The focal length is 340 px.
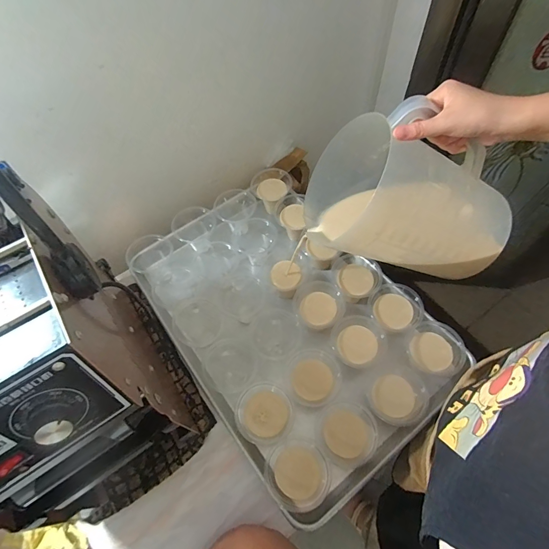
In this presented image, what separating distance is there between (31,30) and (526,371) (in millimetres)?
745

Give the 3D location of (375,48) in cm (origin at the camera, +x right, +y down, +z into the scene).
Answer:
(25.9, -58.0, 87.9)

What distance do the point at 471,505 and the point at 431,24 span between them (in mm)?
962

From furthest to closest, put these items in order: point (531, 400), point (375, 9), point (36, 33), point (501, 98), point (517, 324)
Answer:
point (517, 324), point (375, 9), point (36, 33), point (501, 98), point (531, 400)

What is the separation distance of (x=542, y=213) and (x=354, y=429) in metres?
1.105

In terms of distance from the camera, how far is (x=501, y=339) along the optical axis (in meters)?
1.449

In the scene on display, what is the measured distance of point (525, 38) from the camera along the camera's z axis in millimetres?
754

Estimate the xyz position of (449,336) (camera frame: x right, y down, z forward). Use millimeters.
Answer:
(308, 110, 605)

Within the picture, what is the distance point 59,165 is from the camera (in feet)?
2.069

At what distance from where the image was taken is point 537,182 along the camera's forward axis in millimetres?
1087

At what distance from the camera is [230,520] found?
1.770 ft

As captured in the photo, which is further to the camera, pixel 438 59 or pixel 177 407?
pixel 438 59

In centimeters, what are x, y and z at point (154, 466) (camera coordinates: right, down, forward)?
(-19.6, 31.4, 56.1)

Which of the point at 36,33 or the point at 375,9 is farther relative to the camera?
the point at 375,9

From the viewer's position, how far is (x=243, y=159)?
2.859ft

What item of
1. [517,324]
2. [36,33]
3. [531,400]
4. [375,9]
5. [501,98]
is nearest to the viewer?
[531,400]

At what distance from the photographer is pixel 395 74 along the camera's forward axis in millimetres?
905

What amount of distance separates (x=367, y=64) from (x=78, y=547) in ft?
3.856

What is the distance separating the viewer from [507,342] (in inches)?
56.74

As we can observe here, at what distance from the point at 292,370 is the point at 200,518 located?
269 millimetres

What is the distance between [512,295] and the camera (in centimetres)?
143.9

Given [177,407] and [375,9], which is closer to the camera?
[177,407]

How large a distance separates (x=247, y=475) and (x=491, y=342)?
1.324m
